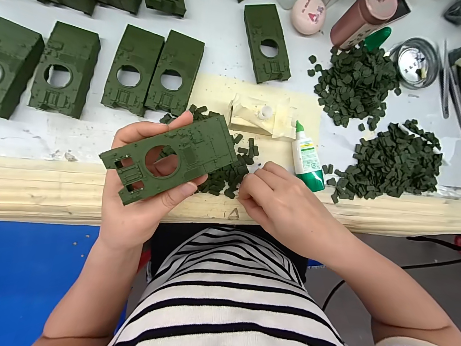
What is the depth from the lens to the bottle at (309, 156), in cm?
27.5
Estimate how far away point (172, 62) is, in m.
0.240
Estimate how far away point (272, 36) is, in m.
0.258
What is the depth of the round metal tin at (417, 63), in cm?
32.1
